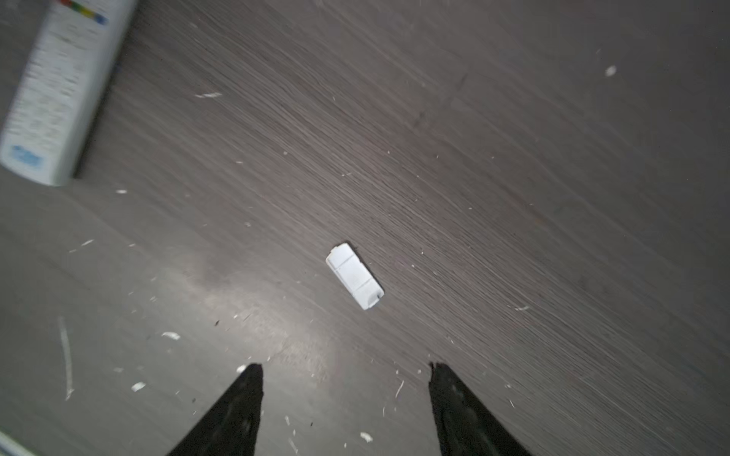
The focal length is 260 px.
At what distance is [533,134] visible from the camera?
9.07 inches

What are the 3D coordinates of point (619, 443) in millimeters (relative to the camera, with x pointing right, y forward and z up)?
(266, 251, -195)

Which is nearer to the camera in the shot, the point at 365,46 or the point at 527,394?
the point at 365,46

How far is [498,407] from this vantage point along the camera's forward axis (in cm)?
25.0

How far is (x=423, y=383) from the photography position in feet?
0.815

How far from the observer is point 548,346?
245 millimetres

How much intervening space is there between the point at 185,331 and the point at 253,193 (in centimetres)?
14.2

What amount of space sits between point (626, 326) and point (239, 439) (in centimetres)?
34.1

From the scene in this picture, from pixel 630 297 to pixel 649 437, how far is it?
13.3 cm

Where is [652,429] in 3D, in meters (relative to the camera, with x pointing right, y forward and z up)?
(0.297, 0.250, -0.181)

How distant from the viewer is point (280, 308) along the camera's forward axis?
0.802ft

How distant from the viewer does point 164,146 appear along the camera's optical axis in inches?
9.21

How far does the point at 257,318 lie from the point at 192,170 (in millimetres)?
143

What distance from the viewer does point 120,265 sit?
0.243 metres

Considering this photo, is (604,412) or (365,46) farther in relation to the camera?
(604,412)

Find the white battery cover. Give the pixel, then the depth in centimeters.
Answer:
(354, 276), 24.0 centimeters

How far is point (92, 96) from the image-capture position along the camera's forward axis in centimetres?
21.9
